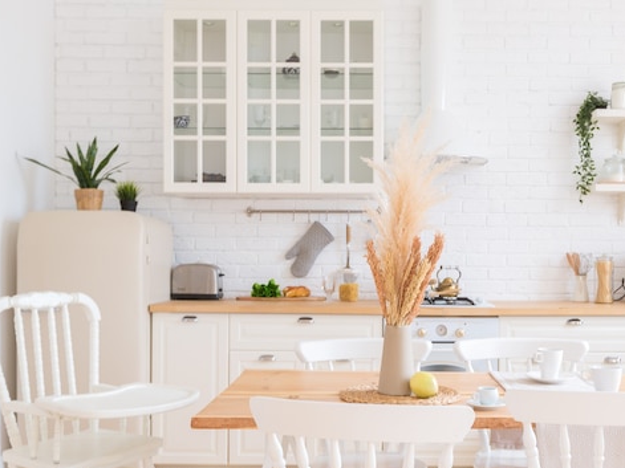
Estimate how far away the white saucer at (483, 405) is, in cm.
204.9
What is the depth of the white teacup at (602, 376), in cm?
216.8
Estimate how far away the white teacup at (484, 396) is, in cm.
207.4
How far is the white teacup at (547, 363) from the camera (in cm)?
236.9
